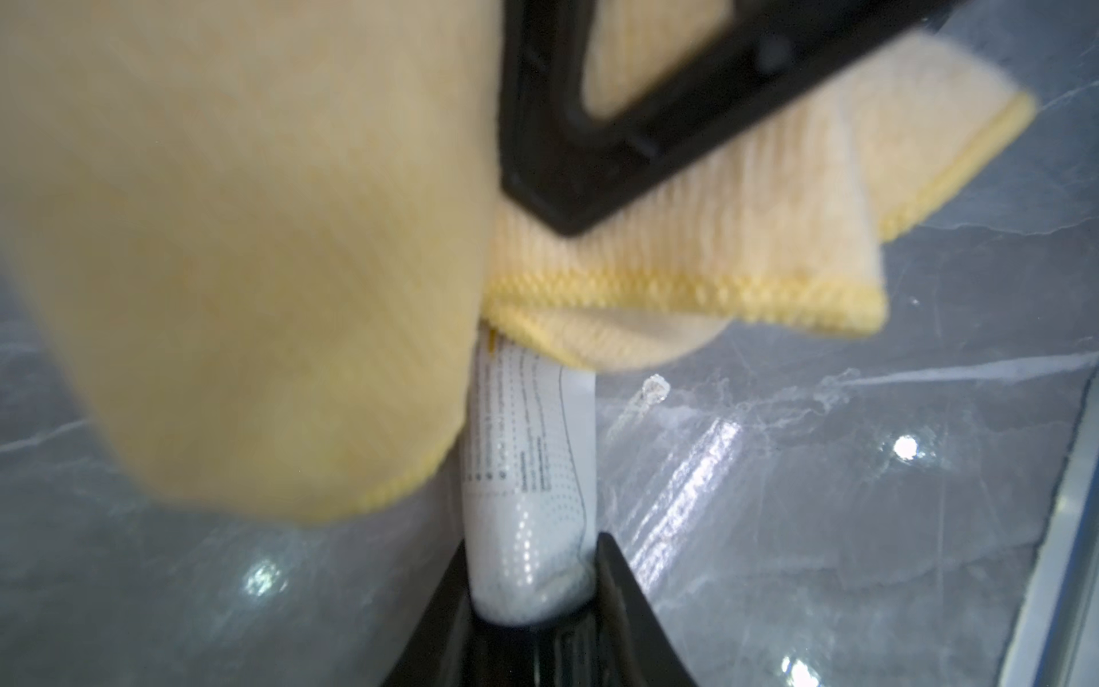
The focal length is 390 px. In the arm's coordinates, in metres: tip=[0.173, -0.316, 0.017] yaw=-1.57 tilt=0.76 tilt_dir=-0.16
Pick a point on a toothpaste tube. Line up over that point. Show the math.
Toothpaste tube: at (530, 476)
Where the gripper would land: (538, 554)
Error right in the image: about -0.004 m
Error up in the image: about 0.018 m
Image right, in the arm's axes = (cos(yaw), sin(yaw)) = (cos(-1.57), sin(-1.57)) = (0.001, -1.000)
Image up, in the arm's axes = (-sin(yaw), cos(yaw)) = (1.000, 0.001)
Move = error right * image right + error up * image up = -0.004 * (0.001, -1.000) + 0.018 * (1.000, 0.001) = (0.018, 0.004) m
New position = tip + move = (0.173, -0.316) + (0.018, 0.004) = (0.191, -0.312) m
Length of the move = sqrt(0.018^2 + 0.004^2) = 0.018 m
Lined up before the move (within 0.02 m)? 0.018 < 0.02, so yes
